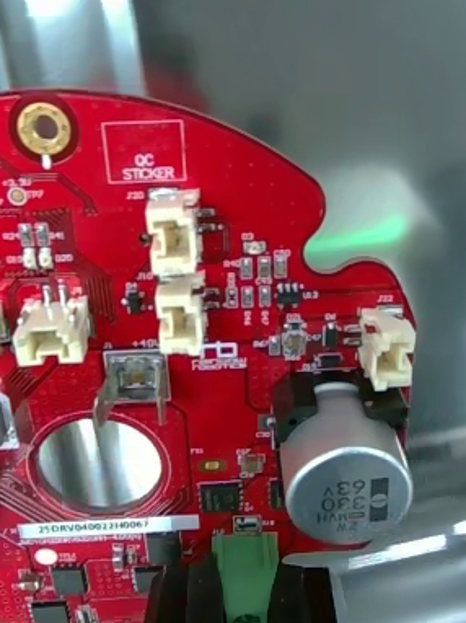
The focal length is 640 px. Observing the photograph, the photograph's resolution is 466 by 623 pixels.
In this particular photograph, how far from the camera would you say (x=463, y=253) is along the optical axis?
0.17 meters

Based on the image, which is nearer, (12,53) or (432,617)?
(12,53)

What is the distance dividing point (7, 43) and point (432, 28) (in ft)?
0.32

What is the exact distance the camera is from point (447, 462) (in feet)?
0.65

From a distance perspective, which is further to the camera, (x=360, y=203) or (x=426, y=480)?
(x=426, y=480)

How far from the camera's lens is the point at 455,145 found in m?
0.16

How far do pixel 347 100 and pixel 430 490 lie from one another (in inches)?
4.82

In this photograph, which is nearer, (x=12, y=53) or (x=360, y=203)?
(x=12, y=53)

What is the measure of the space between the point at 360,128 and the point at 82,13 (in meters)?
0.07

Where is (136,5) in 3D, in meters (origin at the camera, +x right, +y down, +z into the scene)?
(-0.022, -0.068, 0.140)

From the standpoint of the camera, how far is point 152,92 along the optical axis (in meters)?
0.15

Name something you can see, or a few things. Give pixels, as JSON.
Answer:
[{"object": "round red circuit board", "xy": [124, 320]}]

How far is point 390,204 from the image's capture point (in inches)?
6.47

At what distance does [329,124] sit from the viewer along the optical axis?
0.508ft

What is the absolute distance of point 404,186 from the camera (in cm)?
16.3

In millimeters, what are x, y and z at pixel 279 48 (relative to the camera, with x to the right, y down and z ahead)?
(11, -62, 147)

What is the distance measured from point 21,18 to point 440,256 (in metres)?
0.12

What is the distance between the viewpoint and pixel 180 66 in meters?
0.15
